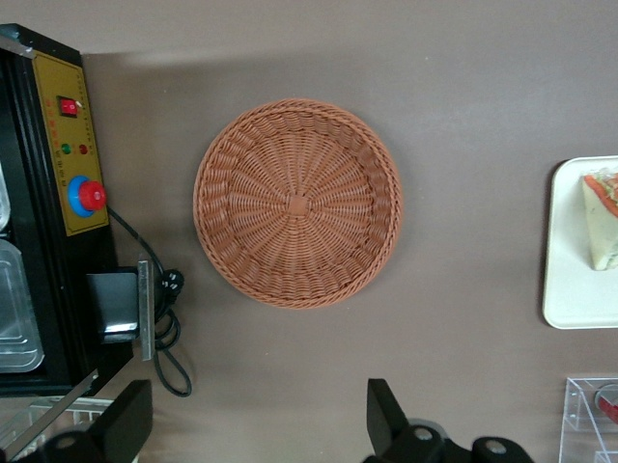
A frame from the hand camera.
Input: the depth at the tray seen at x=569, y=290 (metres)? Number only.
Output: 0.577
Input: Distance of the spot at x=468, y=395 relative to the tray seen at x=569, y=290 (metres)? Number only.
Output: 0.233
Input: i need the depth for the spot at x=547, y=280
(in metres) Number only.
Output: 0.574
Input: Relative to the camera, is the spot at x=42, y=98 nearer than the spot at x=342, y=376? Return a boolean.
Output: true
